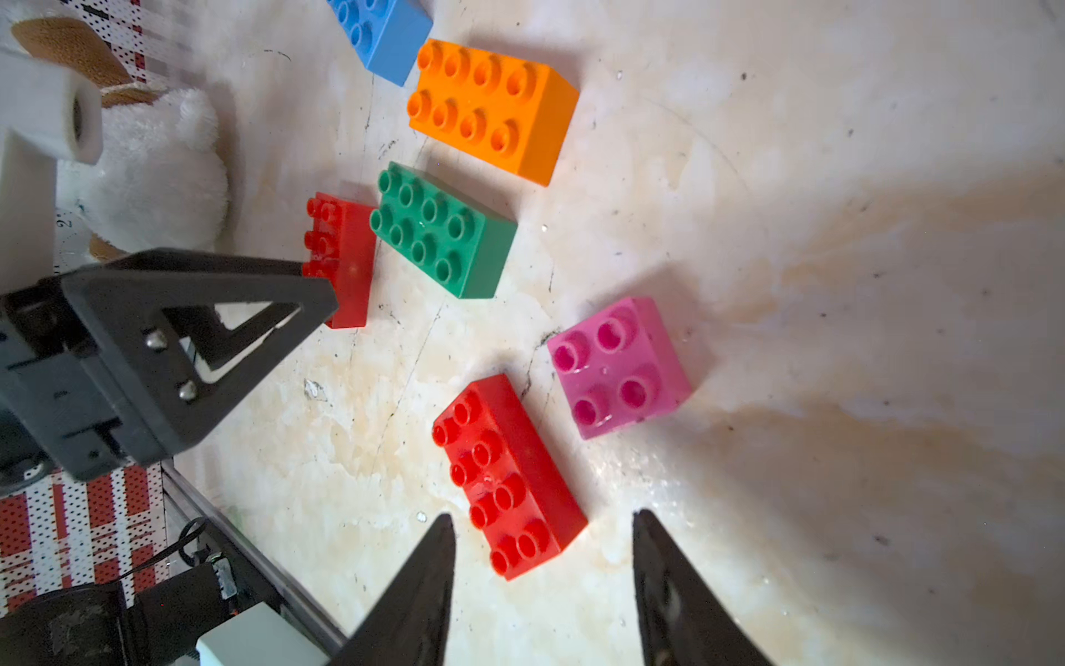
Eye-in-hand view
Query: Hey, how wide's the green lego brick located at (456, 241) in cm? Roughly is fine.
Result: 3 cm.
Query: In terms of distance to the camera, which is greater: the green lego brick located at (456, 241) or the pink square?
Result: The green lego brick.
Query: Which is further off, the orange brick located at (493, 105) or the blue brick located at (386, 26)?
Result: The blue brick.
